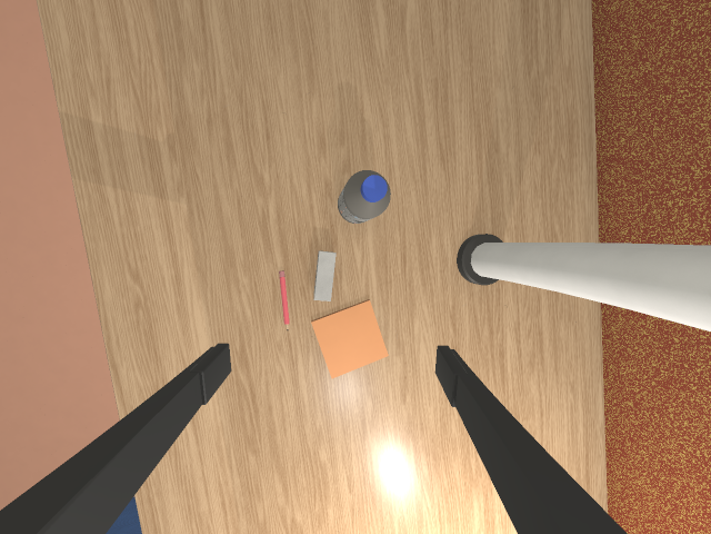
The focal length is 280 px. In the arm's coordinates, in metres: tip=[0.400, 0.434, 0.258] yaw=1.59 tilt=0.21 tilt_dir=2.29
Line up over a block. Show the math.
Block: pixel (324, 276)
Spot straight below the gripper: (317, 285)
Offset right in the image ≈ 0.010 m
Offset up in the image ≈ 0.013 m
Image right, in the arm's axes = (cos(yaw), sin(yaw)) = (cos(1.59), sin(1.59)) = (-0.019, 1.000)
Image up, in the arm's axes = (-sin(yaw), cos(yaw)) = (-1.000, -0.019)
Move = offset right * image right + offset up * image up = 0.010 * (-0.019, 1.000) + 0.013 * (-1.000, -0.019) = (-0.013, 0.010) m
Target = tip + move = (0.400, 0.434) + (-0.013, 0.010) = (0.387, 0.444) m
Length of the move = sqrt((-0.013)^2 + 0.010^2) = 0.016 m
Lined up before the move (within 0.02 m)? 0.016 < 0.02, so yes
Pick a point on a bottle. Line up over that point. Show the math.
Bottle: pixel (363, 197)
Spot straight below the gripper: (317, 285)
Offset right in the image ≈ 0.052 m
Offset up in the image ≈ 0.118 m
Image right, in the arm's axes = (cos(yaw), sin(yaw)) = (cos(1.59), sin(1.59)) = (-0.019, 1.000)
Image up, in the arm's axes = (-sin(yaw), cos(yaw)) = (-1.000, -0.019)
Move = offset right * image right + offset up * image up = 0.052 * (-0.019, 1.000) + 0.118 * (-1.000, -0.019) = (-0.119, 0.050) m
Target = tip + move = (0.400, 0.434) + (-0.119, 0.050) = (0.281, 0.484) m
Length of the move = sqrt((-0.119)^2 + 0.050^2) = 0.129 m
Lined up before the move (within 0.02 m)? 0.129 >= 0.02, so no
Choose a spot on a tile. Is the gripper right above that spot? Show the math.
Tile: pixel (350, 338)
Spot straight below the gripper: (317, 285)
Offset right in the image ≈ 0.054 m
Offset up in the image ≈ -0.095 m
Image right, in the arm's axes = (cos(yaw), sin(yaw)) = (cos(1.59), sin(1.59)) = (-0.019, 1.000)
Image up, in the arm's axes = (-sin(yaw), cos(yaw)) = (-1.000, -0.019)
Move = offset right * image right + offset up * image up = 0.054 * (-0.019, 1.000) + (-0.095) * (-1.000, -0.019) = (0.094, 0.056) m
Target = tip + move = (0.400, 0.434) + (0.094, 0.056) = (0.494, 0.490) m
Length of the move = sqrt(0.094^2 + 0.056^2) = 0.109 m
Lined up (within 0.02 m)? 0.109 >= 0.02, so no
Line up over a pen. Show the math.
Pen: pixel (284, 298)
Spot straight below the gripper: (317, 285)
Offset right in the image ≈ -0.051 m
Offset up in the image ≈ -0.025 m
Image right, in the arm's axes = (cos(yaw), sin(yaw)) = (cos(1.59), sin(1.59)) = (-0.019, 1.000)
Image up, in the arm's axes = (-sin(yaw), cos(yaw)) = (-1.000, -0.019)
Move = offset right * image right + offset up * image up = -0.051 * (-0.019, 1.000) + (-0.025) * (-1.000, -0.019) = (0.026, -0.051) m
Target = tip + move = (0.400, 0.434) + (0.026, -0.051) = (0.426, 0.383) m
Length of the move = sqrt(0.026^2 + (-0.051)^2) = 0.057 m
Lined up before the move (within 0.02 m)? 0.057 >= 0.02, so no
